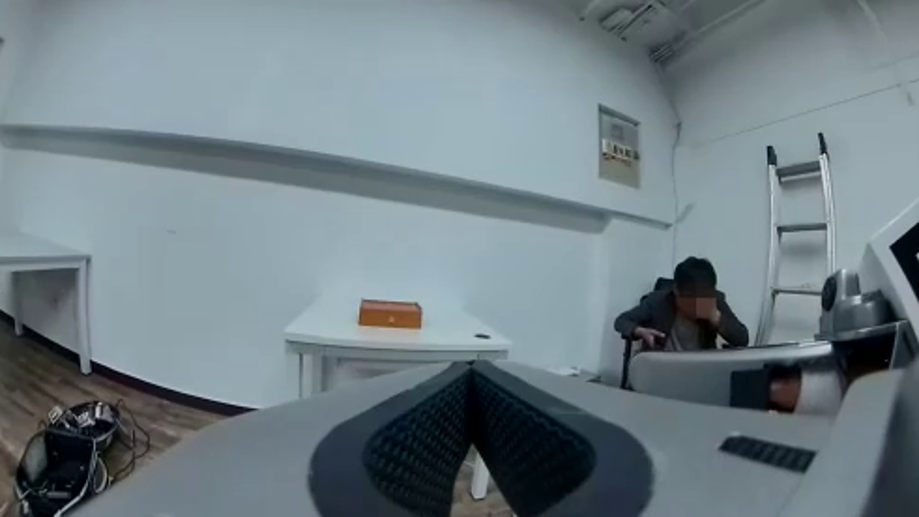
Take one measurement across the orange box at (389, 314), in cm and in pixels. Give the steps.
Actual size ≈ 25.1 cm
Edge pixels: (360, 312), (422, 317)
Apparent size = √((422 - 360)² + (317 - 312)²) = 62 px
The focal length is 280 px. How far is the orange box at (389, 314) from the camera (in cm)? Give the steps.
Depth = focal length · actual size / apparent size = 280 · 25.1 / 62 = 113.4 cm
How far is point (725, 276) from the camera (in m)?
1.67
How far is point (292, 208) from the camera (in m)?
1.40
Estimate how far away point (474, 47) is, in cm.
163.2
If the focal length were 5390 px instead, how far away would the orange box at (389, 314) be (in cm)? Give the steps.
Depth = focal length · actual size / apparent size = 5390 · 25.1 / 62 = 2182.1 cm
